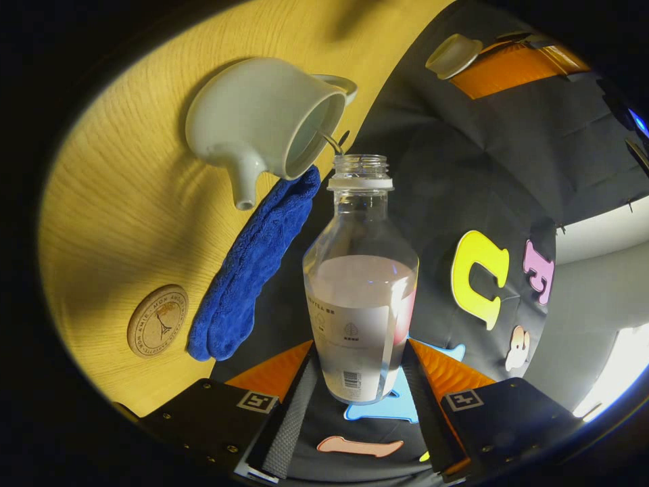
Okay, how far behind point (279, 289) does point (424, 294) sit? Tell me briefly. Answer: 0.089 m farther.
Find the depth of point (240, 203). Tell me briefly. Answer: Estimated at 0.095 m.
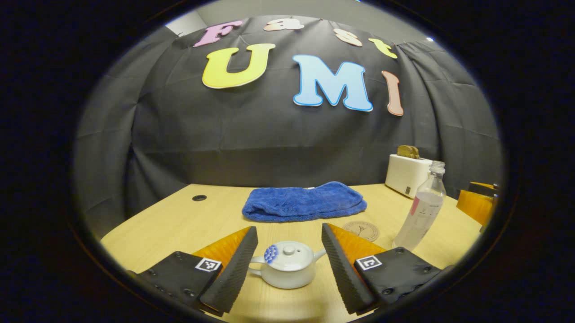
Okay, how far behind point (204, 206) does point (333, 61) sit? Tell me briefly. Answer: 0.100 m farther.
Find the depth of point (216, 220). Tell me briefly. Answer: Estimated at 0.333 m.
